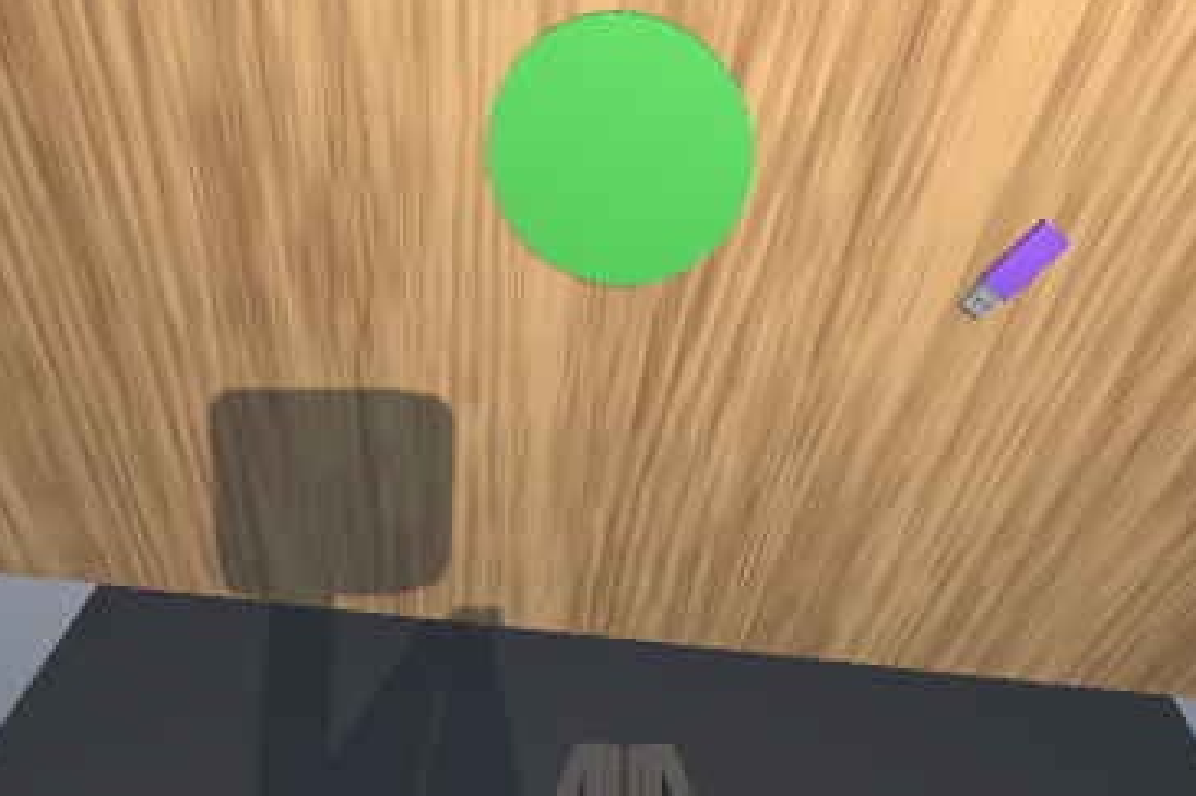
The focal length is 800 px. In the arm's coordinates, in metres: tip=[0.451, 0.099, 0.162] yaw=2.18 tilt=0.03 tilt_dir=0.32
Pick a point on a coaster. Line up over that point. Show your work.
Coaster: at (620, 149)
Where the gripper would land: (640, 147)
Offset right in the picture ~ -0.007 m
Offset up in the picture ~ -0.001 m
Picture right, in the arm's axes = (cos(yaw), sin(yaw)) = (cos(2.18), sin(2.18)) = (-0.572, 0.820)
Picture up, in the arm's axes = (-sin(yaw), cos(yaw)) = (-0.820, -0.572)
Move = offset right * picture right + offset up * picture up = -0.007 * (-0.572, 0.820) + (-0.001) * (-0.820, -0.572) = (0.005, -0.005) m
New position = tip + move = (0.451, 0.099) + (0.005, -0.005) = (0.456, 0.094) m
Length of the move = sqrt(0.005**2 + (-0.005)**2) = 0.007 m
Lined up to begin with (within 0.02 m)? 0.007 < 0.02, so yes
